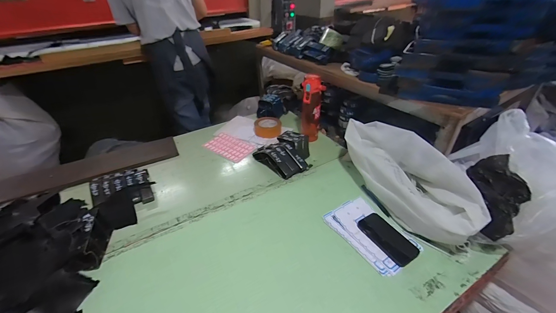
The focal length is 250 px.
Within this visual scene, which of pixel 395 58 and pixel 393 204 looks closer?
pixel 393 204

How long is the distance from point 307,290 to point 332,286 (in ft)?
0.189

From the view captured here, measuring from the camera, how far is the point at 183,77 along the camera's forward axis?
130.6cm

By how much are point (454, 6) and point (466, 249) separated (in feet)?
1.824

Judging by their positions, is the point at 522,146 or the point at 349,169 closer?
the point at 522,146

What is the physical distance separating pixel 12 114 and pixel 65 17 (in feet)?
2.344

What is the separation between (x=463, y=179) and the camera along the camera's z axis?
612mm

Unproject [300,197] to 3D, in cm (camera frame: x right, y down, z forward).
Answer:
(7.1, 12.8, 77.2)

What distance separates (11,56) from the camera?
117.6 centimetres

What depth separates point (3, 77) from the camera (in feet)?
3.824

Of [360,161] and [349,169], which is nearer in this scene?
[360,161]

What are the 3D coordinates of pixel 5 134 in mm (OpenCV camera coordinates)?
(-1313, -105, 1189)

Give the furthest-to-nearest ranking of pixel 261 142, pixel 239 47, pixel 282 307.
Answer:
pixel 239 47, pixel 261 142, pixel 282 307

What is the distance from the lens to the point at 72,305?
54.3 cm

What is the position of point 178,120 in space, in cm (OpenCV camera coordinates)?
(-58.3, -20.8, 144.8)

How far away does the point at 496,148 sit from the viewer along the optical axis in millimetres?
624

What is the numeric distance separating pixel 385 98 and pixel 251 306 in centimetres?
68.5

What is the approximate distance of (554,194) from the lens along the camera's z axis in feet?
1.897

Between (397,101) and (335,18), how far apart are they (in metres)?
1.853

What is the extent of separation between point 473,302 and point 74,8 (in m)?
2.378

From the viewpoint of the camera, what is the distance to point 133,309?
54.6 centimetres

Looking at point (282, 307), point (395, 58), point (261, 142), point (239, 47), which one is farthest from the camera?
point (239, 47)

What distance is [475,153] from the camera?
2.337ft
